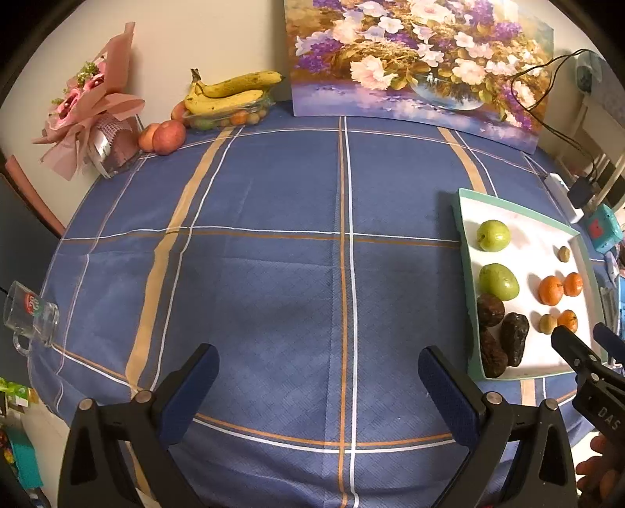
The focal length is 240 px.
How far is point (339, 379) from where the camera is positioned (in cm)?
19.0

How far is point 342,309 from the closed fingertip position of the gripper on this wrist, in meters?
0.093

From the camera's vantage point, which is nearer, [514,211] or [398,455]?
[398,455]

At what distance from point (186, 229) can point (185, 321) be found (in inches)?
4.86

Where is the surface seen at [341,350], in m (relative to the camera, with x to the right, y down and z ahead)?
(0.022, 0.066, 0.203)

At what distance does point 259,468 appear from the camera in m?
0.151

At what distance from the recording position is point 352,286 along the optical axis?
230 mm

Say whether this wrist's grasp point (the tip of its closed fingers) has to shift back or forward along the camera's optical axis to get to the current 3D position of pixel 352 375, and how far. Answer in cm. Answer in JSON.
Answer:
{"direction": "forward", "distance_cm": 6.1}

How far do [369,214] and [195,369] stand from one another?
244 mm

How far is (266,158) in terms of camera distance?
328 millimetres

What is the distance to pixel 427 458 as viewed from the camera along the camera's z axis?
147 mm

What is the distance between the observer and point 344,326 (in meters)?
0.213

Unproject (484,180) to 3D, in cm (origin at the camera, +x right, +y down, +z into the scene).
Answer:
(26.8, -14.9, 29.0)

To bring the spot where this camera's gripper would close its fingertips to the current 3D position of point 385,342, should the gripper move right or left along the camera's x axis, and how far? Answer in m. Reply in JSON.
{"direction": "right", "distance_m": 0.063}

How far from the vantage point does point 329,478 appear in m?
0.146

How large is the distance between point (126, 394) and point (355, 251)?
30.4 cm

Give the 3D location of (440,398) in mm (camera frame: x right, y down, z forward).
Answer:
(50, 50, 78)

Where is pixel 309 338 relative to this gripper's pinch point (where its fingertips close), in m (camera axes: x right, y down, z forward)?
(-0.005, 0.023, 0.079)

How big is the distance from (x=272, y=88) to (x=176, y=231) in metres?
0.337

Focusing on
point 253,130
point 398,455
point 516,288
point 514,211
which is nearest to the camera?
point 398,455

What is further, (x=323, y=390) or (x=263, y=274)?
(x=263, y=274)

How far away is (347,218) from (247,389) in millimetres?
208

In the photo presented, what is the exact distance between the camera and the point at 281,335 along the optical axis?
21.1 centimetres

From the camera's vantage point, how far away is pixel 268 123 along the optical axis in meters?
0.387

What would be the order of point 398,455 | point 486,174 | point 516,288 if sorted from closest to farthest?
1. point 398,455
2. point 516,288
3. point 486,174

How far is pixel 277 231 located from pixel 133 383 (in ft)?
0.796

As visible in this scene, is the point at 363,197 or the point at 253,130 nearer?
the point at 363,197
